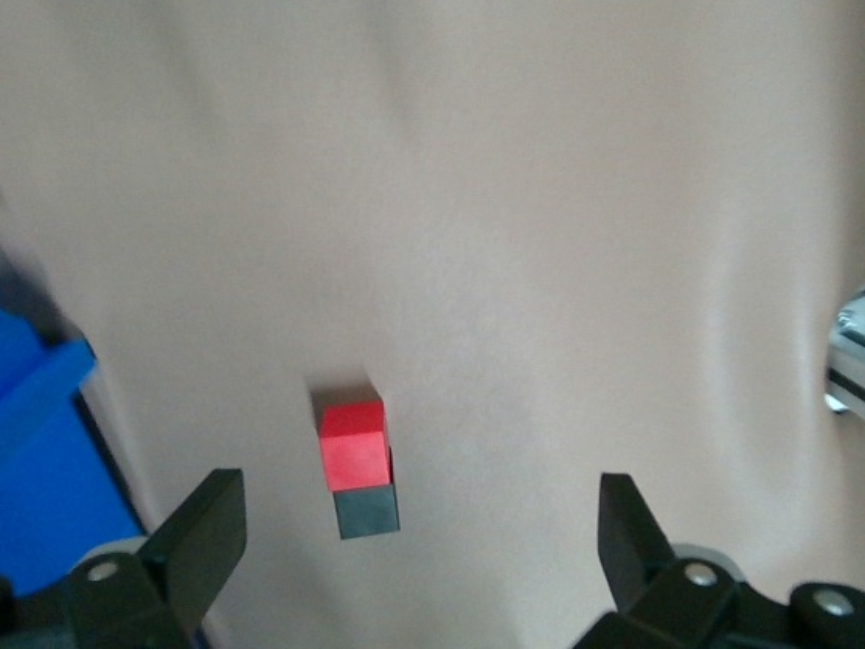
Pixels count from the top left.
- Q: how far are the fingertips from the red cube?
A) 17.8 inches
B) 6.9 inches
C) 11.1 inches
- B
- Find the left/right offset of the blue bin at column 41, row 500 relative to the tips of the gripper.
A) right 9.1 inches
B) left 9.1 inches
- B
- If we only count the gripper's forward direction, how far is the blue bin from the fingertips?
A) 14.4 inches
B) 65.9 inches
C) 30.8 inches
D) 6.7 inches
- D
